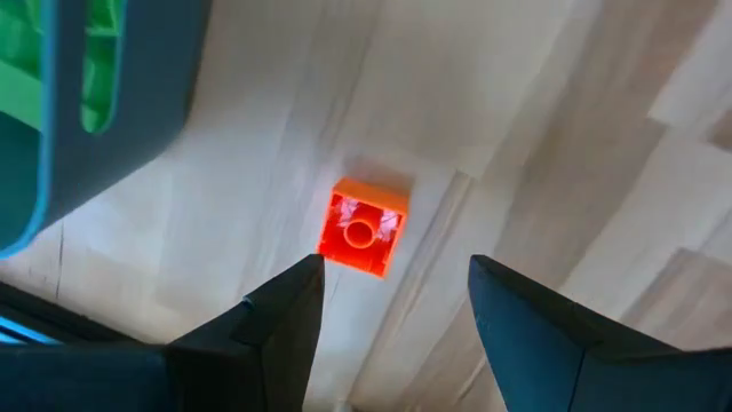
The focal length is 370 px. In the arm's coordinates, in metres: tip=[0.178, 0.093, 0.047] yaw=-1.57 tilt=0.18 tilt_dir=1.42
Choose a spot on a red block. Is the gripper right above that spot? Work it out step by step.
Red block: pixel (363, 229)
Going straight down, the gripper lands at: (415, 208)
Offset right in the image ≈ -0.021 m
Offset up in the image ≈ -0.005 m
Image right, in the arm's axes = (cos(yaw), sin(yaw)) = (cos(-1.57), sin(-1.57)) = (0.001, -1.000)
Image up, in the arm's axes = (-sin(yaw), cos(yaw)) = (1.000, 0.001)
Move = offset right × image right + offset up × image up = -0.021 × (0.001, -1.000) + (-0.005) × (1.000, 0.001) = (-0.005, 0.021) m
Target = tip + move = (0.178, 0.093) + (-0.005, 0.021) = (0.173, 0.114) m
Distance to move = √((-0.005)² + 0.021²) = 0.022 m
Lined up (within 0.02 m)? 0.022 ≥ 0.02, so no
